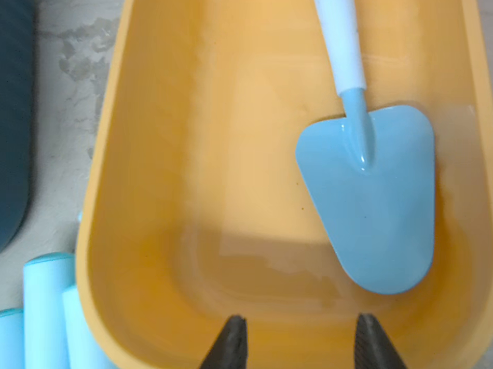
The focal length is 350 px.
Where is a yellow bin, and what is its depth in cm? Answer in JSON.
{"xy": [203, 243], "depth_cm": 19.8}
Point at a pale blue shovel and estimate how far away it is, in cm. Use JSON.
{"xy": [362, 155], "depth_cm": 18.3}
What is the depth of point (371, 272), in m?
0.162
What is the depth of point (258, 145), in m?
0.211
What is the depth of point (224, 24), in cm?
23.5
